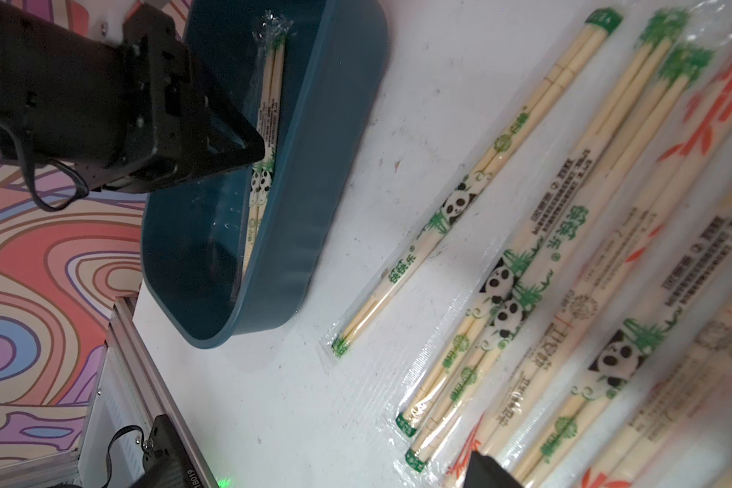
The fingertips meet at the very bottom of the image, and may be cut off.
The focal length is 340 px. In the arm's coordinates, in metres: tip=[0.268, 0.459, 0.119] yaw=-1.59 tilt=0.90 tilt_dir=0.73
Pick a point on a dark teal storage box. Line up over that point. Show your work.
Dark teal storage box: at (325, 18)
Spot straight below the gripper: (463, 415)
Error right in the picture ~ -0.038 m
Error up in the picture ~ 0.185 m
Picture right, in the arm's axes = (cos(yaw), sin(yaw)) = (cos(-1.59), sin(-1.59)) = (-0.019, -1.000)
Picture up, in the arm's axes = (-sin(yaw), cos(yaw)) = (1.000, -0.019)
Move = error right * picture right + error up * picture up = -0.038 * (-0.019, -1.000) + 0.185 * (1.000, -0.019) = (0.186, 0.034) m
Goal = tip + move = (0.268, 0.459) + (0.186, 0.034) = (0.454, 0.493) m
Length of the move = sqrt(0.186**2 + 0.034**2) = 0.189 m
Lined up before moving (within 0.02 m)? 0.189 >= 0.02, so no
